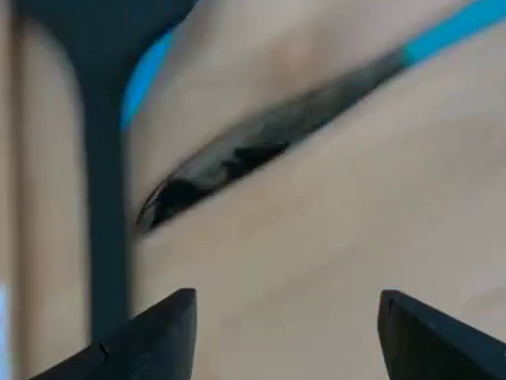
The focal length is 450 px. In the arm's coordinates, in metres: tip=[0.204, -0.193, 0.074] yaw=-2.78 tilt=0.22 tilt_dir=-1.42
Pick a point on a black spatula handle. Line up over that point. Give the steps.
Black spatula handle: pixel (106, 185)
Going straight down, the gripper lands at: (260, 248)
Gap right in the picture ≈ -0.066 m
Gap up in the picture ≈ 0.028 m
Picture right, in the arm's axes = (cos(yaw), sin(yaw)) = (cos(-2.78), sin(-2.78)) = (-0.935, -0.354)
Picture up, in the arm's axes = (-sin(yaw), cos(yaw)) = (0.354, -0.935)
Move = gap right × picture right + gap up × picture up = -0.066 × (-0.935, -0.354) + 0.028 × (0.354, -0.935) = (0.072, -0.003) m
Target = tip + move = (0.204, -0.193) + (0.072, -0.003) = (0.276, -0.196) m
Distance to move = √(0.072² + (-0.003)²) = 0.072 m
Lined up before moving (within 0.02 m)? 0.072 ≥ 0.02, so no
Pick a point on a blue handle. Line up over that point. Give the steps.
Blue handle: pixel (483, 18)
Going straight down, the gripper lands at: (260, 248)
Gap right in the picture ≈ 0.092 m
Gap up in the picture ≈ 0.097 m
Picture right, in the arm's axes = (cos(yaw), sin(yaw)) = (cos(-2.78), sin(-2.78)) = (-0.935, -0.354)
Picture up, in the arm's axes = (-sin(yaw), cos(yaw)) = (0.354, -0.935)
Move = gap right × picture right + gap up × picture up = 0.092 × (-0.935, -0.354) + 0.097 × (0.354, -0.935) = (-0.052, -0.123) m
Target = tip + move = (0.204, -0.193) + (-0.052, -0.123) = (0.152, -0.316) m
Distance to move = √((-0.052)² + (-0.123)²) = 0.134 m
Lined up before moving (within 0.02 m)? 0.134 ≥ 0.02, so no
